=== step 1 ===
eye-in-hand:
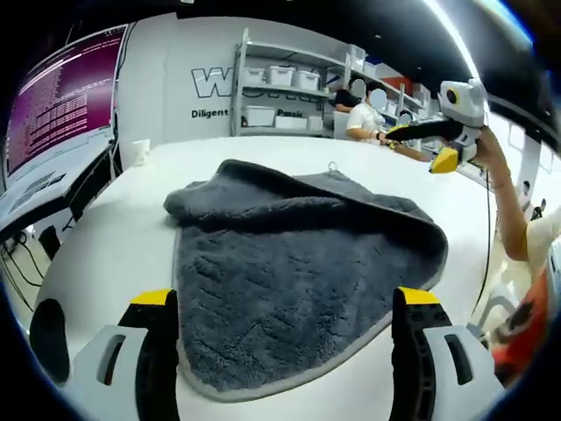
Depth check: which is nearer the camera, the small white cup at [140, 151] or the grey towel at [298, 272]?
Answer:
the grey towel
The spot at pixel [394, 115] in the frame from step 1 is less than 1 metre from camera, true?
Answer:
nope
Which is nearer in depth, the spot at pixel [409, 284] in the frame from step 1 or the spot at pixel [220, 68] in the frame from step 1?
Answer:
the spot at pixel [409, 284] in the frame from step 1
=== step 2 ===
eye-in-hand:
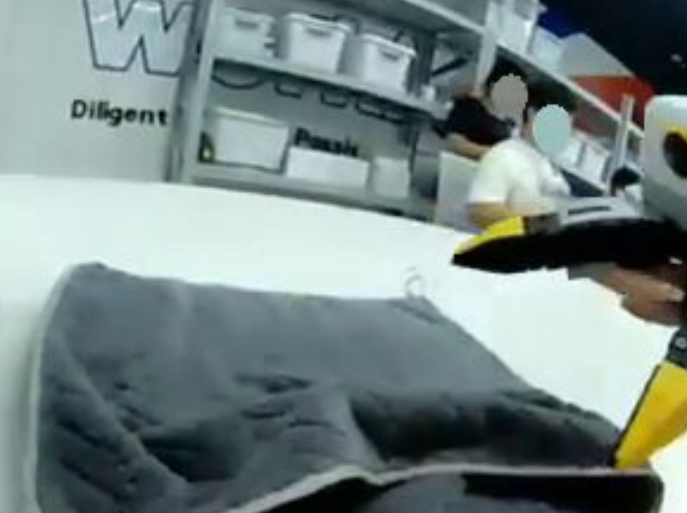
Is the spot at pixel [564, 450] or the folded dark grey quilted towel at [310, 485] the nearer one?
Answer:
the folded dark grey quilted towel at [310, 485]
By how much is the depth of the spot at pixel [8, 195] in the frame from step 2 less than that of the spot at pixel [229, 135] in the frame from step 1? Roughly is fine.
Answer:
1.7 metres
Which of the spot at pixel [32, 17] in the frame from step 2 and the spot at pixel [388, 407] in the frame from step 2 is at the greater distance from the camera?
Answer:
the spot at pixel [32, 17] in the frame from step 2
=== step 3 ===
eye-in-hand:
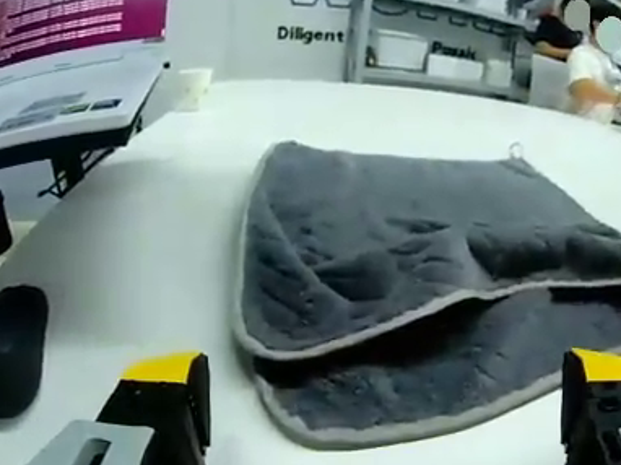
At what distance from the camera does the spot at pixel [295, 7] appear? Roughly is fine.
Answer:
around 2.3 metres
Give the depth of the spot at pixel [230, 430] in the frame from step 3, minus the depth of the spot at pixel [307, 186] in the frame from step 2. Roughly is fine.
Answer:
-2.5 metres
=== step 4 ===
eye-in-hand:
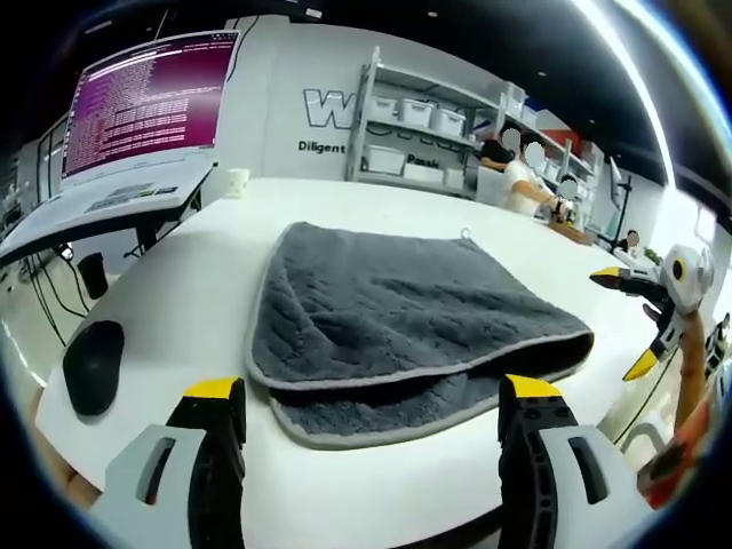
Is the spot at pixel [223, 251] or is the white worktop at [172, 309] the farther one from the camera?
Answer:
the spot at pixel [223, 251]
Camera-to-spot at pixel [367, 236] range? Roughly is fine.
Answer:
around 0.4 metres
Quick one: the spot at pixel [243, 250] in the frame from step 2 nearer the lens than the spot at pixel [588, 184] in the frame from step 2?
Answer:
yep
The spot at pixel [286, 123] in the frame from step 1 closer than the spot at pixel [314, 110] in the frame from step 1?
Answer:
yep
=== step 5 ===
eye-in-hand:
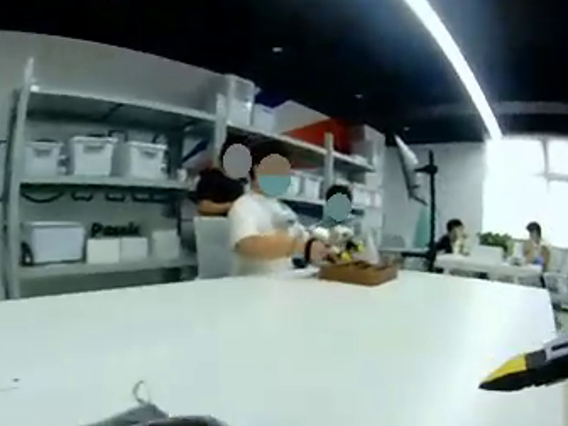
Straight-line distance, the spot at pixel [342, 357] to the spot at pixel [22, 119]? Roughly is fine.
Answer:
around 2.1 metres
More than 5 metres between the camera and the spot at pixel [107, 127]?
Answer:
nope
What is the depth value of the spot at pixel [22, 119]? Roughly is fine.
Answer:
around 1.6 metres
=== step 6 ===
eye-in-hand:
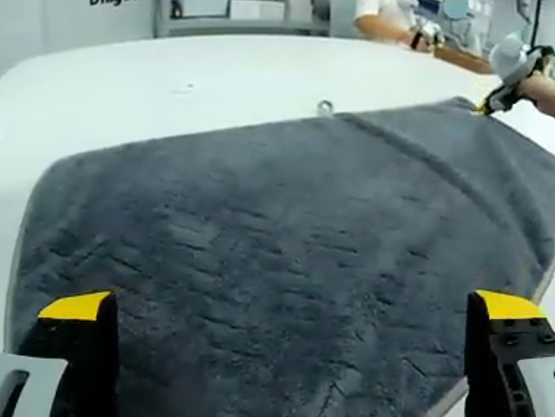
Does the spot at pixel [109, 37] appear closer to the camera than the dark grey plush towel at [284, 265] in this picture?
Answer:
nope
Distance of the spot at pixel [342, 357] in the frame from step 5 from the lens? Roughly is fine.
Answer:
around 0.5 metres
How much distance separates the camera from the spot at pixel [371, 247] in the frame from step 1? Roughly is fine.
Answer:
around 0.2 metres
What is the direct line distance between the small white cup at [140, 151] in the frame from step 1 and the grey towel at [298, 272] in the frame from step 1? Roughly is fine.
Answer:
around 0.6 metres
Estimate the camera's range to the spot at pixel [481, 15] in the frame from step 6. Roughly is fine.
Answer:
around 3.2 metres
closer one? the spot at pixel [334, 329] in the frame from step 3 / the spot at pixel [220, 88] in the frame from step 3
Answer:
the spot at pixel [334, 329] in the frame from step 3
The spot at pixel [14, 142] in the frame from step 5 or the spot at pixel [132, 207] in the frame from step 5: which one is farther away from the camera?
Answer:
the spot at pixel [132, 207] in the frame from step 5
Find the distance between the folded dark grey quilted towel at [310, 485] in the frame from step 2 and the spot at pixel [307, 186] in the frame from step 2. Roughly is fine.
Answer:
around 2.5 metres
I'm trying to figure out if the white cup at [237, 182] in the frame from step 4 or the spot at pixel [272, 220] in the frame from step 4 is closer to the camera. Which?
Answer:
the spot at pixel [272, 220] in the frame from step 4
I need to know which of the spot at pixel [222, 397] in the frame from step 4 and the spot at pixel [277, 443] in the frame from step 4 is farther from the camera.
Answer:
the spot at pixel [277, 443] in the frame from step 4
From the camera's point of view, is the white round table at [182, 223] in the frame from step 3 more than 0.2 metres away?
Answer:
yep
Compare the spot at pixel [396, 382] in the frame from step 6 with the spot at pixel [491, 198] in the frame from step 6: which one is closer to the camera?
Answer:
the spot at pixel [396, 382] in the frame from step 6
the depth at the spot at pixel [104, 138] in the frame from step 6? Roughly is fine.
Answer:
around 0.3 metres
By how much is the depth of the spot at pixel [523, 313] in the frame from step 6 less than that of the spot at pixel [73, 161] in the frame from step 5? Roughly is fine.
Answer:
1.8 metres
